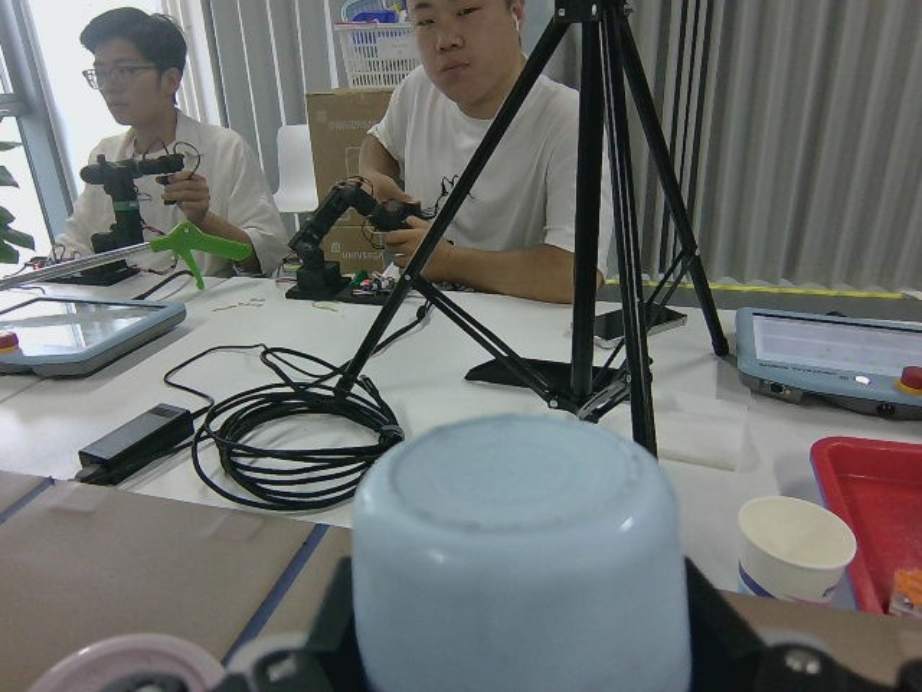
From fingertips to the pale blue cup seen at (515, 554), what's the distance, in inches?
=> 2.8
